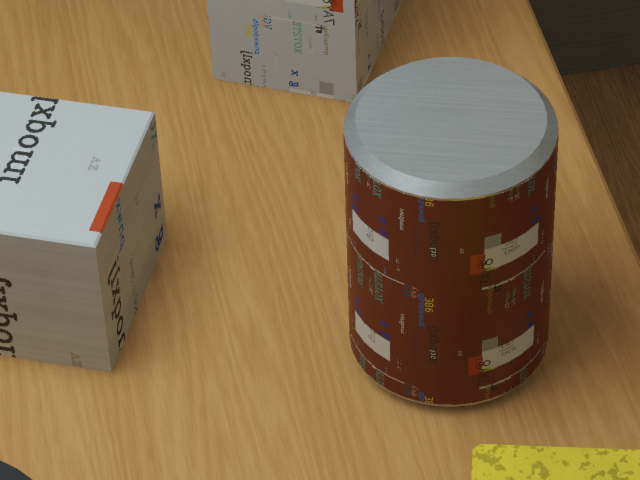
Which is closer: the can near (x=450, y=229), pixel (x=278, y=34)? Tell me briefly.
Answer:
The can near (x=450, y=229), it seems.
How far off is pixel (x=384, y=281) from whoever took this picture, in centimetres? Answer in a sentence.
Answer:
It's 85.7 cm away.
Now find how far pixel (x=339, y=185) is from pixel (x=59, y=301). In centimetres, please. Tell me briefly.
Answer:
roughly 14.5 cm
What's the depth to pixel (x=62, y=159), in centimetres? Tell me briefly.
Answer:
90.0 cm from the camera.
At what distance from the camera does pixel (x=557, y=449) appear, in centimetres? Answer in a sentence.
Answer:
Pixel (x=557, y=449) sits about 84.1 cm away.
